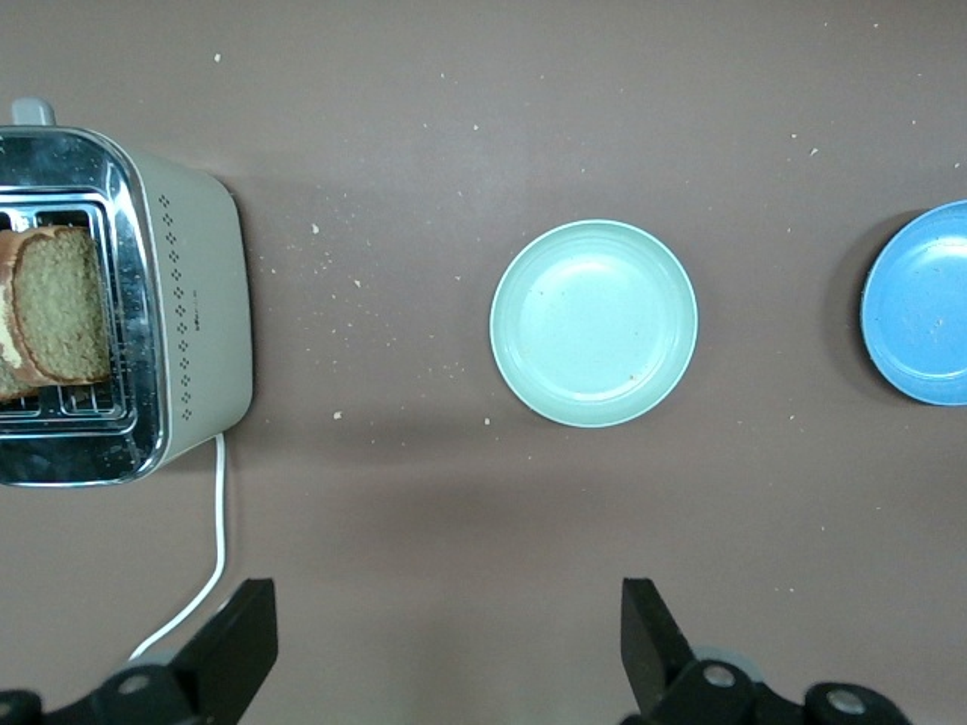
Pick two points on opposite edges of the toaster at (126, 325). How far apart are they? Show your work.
Actual size: about 23.1 cm
Opposite edges: (126, 148), (126, 481)
Size in pixels = 481 - 148 = 333 px
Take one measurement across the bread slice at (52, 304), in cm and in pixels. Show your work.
Actual size: about 10.1 cm
Opposite edges: (50, 227), (55, 384)
Size in pixels = sqrt((55 - 50)^2 + (384 - 227)^2) = 157 px
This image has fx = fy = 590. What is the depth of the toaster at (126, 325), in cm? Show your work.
Depth = focal length * actual size / size in pixels = 590 * 23.1 / 333 = 40.9 cm
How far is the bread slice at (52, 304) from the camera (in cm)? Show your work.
Depth = focal length * actual size / size in pixels = 590 * 10.1 / 157 = 38.0 cm
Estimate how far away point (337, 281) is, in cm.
57.1
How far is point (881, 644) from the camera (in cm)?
63.5
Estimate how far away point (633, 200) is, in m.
0.56
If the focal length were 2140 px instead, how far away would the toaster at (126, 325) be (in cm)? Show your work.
Depth = focal length * actual size / size in pixels = 2140 * 23.1 / 333 = 148.5 cm
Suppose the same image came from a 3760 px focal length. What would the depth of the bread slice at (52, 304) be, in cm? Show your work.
Depth = focal length * actual size / size in pixels = 3760 * 10.1 / 157 = 241.9 cm
